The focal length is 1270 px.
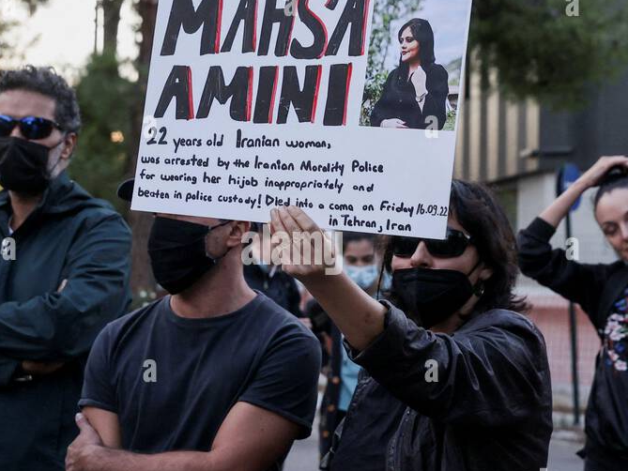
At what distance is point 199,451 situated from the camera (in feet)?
9.98

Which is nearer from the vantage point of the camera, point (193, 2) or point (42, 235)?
point (193, 2)

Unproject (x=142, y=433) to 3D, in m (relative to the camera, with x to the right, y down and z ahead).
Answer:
(-0.43, 0.49, 3.13)

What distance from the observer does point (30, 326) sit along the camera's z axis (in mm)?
3679

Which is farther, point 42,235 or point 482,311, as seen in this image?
point 42,235

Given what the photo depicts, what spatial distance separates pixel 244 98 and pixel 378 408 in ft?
2.60

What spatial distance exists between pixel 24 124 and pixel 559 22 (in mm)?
12714

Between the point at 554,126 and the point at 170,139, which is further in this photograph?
the point at 554,126

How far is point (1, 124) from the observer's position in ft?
13.0

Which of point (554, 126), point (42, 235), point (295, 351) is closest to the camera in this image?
point (295, 351)

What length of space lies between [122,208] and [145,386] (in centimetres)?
1580

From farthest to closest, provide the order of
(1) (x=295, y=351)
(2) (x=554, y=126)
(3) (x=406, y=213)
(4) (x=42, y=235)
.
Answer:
(2) (x=554, y=126), (4) (x=42, y=235), (1) (x=295, y=351), (3) (x=406, y=213)

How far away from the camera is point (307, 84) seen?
2.78m

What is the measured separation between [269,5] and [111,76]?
14094 mm

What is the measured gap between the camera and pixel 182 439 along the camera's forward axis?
309 centimetres

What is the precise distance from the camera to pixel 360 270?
372 inches

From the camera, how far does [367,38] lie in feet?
9.04

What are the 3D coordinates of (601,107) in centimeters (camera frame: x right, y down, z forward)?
(701, -312, 3140)

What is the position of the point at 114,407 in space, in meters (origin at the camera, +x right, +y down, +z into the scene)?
(-0.51, 0.44, 3.22)

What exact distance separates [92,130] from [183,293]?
1396 cm

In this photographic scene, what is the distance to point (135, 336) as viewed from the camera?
3267mm

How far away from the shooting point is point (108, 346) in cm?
327

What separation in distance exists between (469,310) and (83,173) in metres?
14.3
